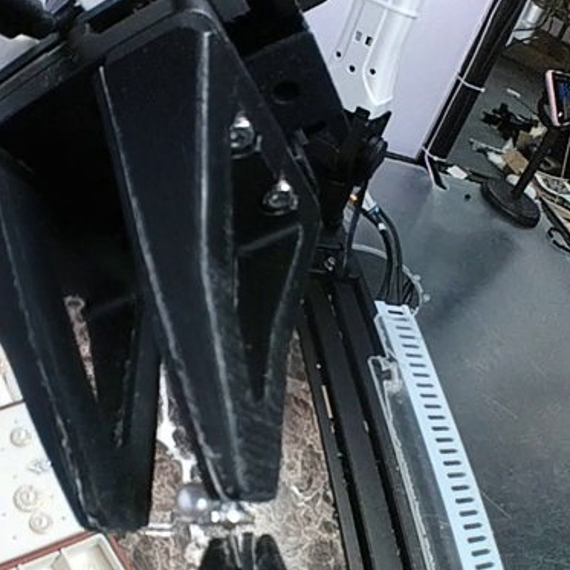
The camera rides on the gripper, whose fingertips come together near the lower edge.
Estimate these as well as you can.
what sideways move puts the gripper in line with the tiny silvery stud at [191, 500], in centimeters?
Roughly 0.9 centimeters left for the tiny silvery stud at [191, 500].

